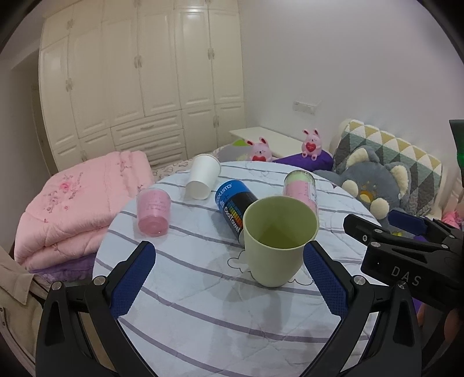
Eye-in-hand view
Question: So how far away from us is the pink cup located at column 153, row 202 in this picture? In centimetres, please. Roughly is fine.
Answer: Close to 29 cm.

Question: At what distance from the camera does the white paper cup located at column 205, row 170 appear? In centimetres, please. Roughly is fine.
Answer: 37 cm from the camera.

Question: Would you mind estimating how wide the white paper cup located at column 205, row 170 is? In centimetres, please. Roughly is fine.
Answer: I'd say 6 cm.

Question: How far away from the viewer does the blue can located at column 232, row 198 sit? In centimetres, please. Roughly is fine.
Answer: The blue can located at column 232, row 198 sits about 28 cm away.

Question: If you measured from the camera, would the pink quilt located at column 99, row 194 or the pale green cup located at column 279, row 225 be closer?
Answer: The pale green cup is in front.

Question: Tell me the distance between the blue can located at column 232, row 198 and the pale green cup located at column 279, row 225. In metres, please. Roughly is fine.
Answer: It's about 0.09 m.

